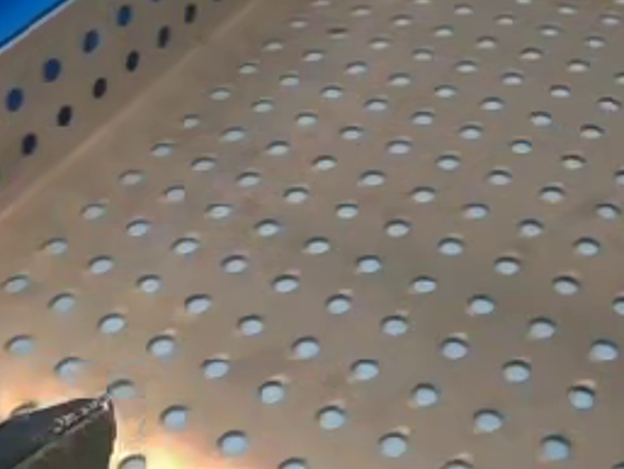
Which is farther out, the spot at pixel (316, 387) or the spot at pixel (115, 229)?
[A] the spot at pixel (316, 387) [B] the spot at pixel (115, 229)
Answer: B
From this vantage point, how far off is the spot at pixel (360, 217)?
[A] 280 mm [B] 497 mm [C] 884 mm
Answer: A
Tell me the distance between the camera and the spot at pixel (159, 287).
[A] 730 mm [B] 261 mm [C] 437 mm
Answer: B
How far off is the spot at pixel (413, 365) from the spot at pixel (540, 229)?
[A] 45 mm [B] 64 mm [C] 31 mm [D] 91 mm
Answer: B
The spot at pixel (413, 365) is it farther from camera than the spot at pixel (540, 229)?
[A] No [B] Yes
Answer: A
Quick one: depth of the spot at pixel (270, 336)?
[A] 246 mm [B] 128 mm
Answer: A
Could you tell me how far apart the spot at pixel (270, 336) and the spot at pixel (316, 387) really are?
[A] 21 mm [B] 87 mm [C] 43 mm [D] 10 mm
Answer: A
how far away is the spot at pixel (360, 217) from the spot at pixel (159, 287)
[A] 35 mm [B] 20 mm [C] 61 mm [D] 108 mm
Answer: C
